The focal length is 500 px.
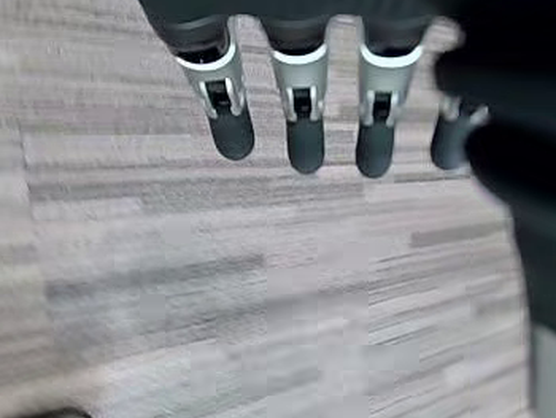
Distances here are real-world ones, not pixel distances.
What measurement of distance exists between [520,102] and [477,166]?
0.047 feet

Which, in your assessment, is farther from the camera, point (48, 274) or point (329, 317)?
point (329, 317)

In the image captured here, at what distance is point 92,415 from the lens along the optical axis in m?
0.638

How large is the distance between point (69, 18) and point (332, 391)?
63.1 cm

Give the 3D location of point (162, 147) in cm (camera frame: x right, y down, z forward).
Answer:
(-14.6, -8.0, 71.9)

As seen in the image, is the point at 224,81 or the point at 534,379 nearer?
the point at 534,379

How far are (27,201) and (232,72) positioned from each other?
564 mm

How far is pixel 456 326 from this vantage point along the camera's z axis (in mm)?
952

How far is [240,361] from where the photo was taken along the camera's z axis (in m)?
0.732

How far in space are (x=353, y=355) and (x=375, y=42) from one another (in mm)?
772

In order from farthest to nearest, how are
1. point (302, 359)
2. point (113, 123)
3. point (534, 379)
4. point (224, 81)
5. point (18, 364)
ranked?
point (302, 359) > point (113, 123) > point (18, 364) > point (224, 81) > point (534, 379)

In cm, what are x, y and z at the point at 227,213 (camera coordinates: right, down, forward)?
(-6.7, 0.9, 75.1)

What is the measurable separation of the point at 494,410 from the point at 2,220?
0.931 m

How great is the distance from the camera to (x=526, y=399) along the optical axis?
1.035 meters

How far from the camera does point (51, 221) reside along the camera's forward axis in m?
0.649

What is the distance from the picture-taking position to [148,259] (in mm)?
690

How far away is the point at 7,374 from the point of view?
0.608 meters

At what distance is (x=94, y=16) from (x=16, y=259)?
0.311m

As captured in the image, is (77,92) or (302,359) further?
(302,359)

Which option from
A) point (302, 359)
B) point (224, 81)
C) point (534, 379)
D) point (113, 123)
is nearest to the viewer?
point (534, 379)

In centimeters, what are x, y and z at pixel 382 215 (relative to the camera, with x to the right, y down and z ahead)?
(18.9, 1.1, 89.1)

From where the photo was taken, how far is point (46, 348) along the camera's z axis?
0.627m

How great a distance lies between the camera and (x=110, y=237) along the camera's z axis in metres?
0.674
